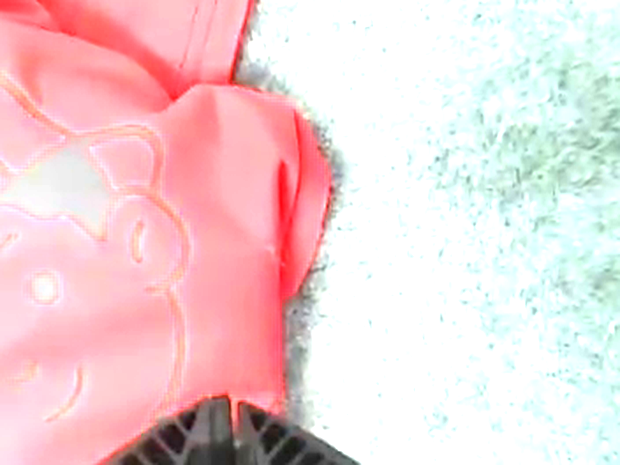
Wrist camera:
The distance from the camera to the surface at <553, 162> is 260 mm.
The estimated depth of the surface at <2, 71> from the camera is 221 mm.
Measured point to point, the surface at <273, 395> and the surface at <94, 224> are 70 mm apart.
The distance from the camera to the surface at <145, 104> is 224 mm.
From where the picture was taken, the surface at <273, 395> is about 228 mm away.
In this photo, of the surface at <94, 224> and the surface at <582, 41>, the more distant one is the surface at <582, 41>.
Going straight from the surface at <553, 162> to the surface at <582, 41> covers 39 mm.
